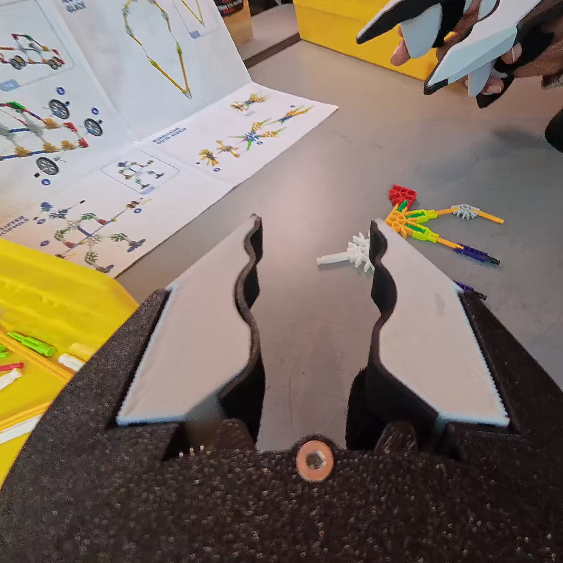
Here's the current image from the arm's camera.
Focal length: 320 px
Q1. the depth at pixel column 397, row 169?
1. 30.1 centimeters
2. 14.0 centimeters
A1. 1

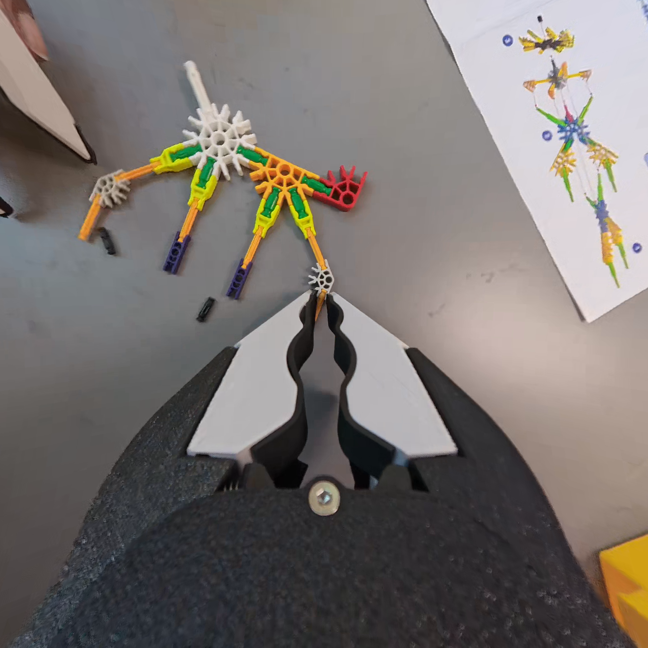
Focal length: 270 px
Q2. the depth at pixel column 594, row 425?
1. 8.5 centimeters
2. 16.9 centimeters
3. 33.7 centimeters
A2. 2

